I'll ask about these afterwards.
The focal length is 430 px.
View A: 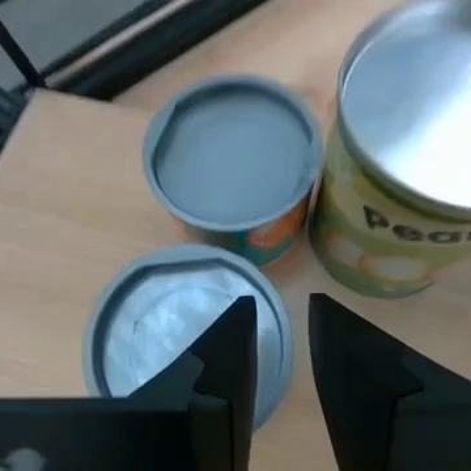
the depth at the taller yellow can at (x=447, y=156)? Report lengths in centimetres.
The taller yellow can at (x=447, y=156) sits about 10.5 cm away.
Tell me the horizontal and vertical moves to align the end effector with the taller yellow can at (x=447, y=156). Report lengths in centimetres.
Shift it 4.1 cm right and 3.9 cm up.
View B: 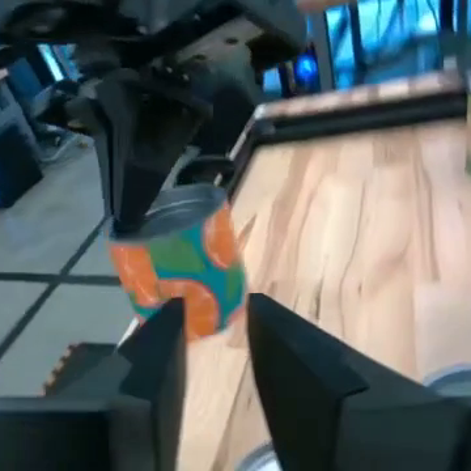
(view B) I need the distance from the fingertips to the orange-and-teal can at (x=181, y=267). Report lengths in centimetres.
Around 7.6 cm to the orange-and-teal can at (x=181, y=267).
